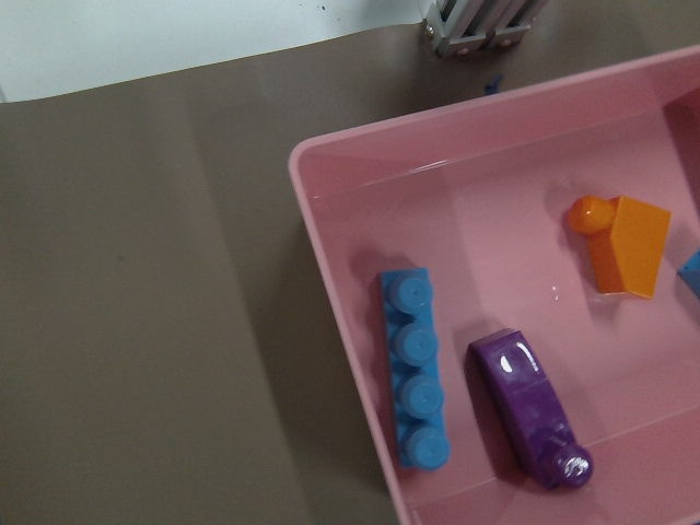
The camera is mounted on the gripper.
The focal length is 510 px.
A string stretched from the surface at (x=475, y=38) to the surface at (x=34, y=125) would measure 30 centimetres.
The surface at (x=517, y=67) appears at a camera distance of 37 centimetres.
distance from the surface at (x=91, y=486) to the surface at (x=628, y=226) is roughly 39 centimetres
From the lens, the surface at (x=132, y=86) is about 35 centimetres away.
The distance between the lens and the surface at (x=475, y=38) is 35 centimetres.
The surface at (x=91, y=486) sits 33 centimetres from the camera.
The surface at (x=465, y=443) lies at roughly 35 centimetres from the camera.
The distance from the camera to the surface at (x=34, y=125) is 34 centimetres.
